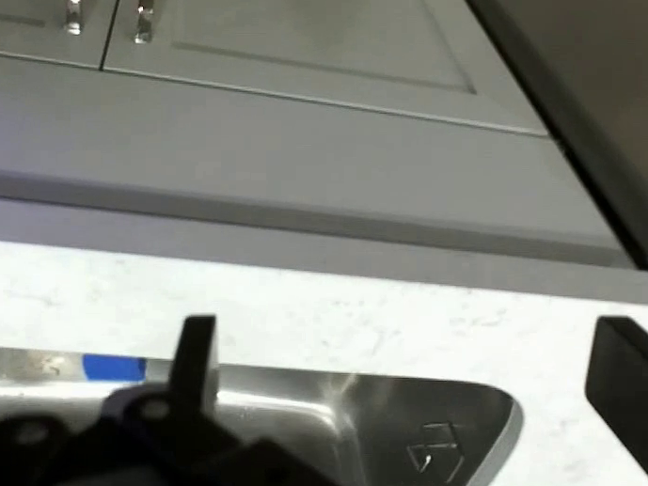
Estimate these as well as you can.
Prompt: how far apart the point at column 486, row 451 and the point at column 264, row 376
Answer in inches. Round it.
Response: 12 inches

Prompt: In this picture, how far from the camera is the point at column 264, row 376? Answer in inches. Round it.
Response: 34 inches

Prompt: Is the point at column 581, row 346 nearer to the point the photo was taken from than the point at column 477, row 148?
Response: yes

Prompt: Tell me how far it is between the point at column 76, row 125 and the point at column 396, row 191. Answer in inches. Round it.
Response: 10 inches

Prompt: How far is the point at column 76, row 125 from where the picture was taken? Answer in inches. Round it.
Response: 21 inches

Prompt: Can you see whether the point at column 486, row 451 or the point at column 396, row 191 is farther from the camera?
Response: the point at column 486, row 451

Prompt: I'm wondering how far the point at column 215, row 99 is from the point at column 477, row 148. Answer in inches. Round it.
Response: 10 inches

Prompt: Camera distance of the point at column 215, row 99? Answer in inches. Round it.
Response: 24 inches

